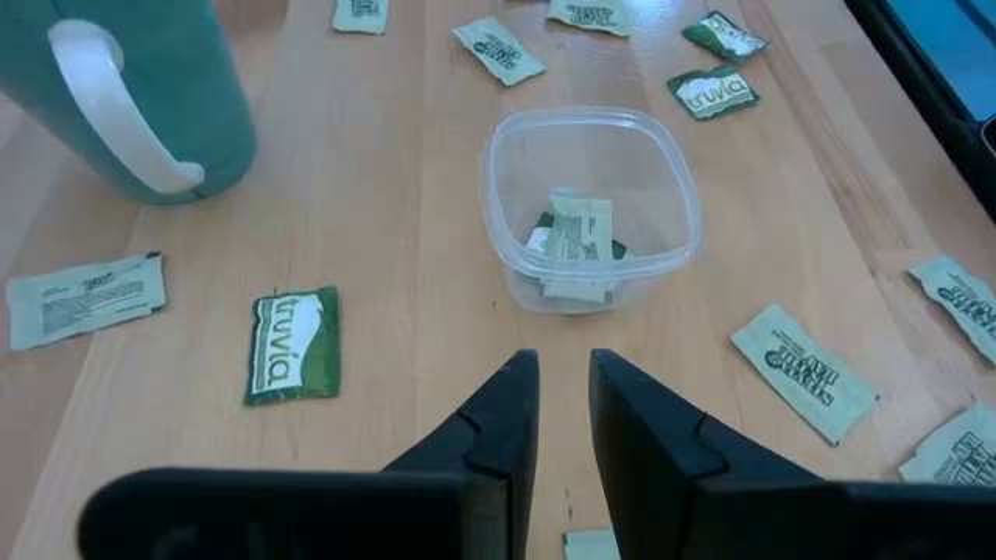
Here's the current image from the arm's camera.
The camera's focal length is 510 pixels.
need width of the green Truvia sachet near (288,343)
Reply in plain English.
Width-wise, the green Truvia sachet near (288,343) comes in at 3.7 cm.
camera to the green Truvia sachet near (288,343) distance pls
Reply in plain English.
Looking through the camera, the green Truvia sachet near (288,343) is about 21.9 cm away.
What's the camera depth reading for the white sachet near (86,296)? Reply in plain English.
The camera is separated from the white sachet near (86,296) by 22.5 cm.
